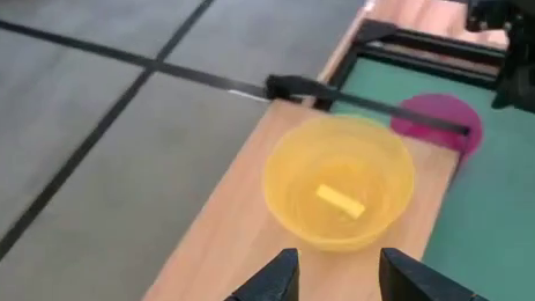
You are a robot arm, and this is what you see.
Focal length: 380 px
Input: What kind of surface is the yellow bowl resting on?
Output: It is resting on a light brown surface that looks like wood.
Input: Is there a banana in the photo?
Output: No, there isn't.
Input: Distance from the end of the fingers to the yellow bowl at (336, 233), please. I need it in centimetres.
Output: 20.6
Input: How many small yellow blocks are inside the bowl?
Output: There is one small yellow block in the bowl.
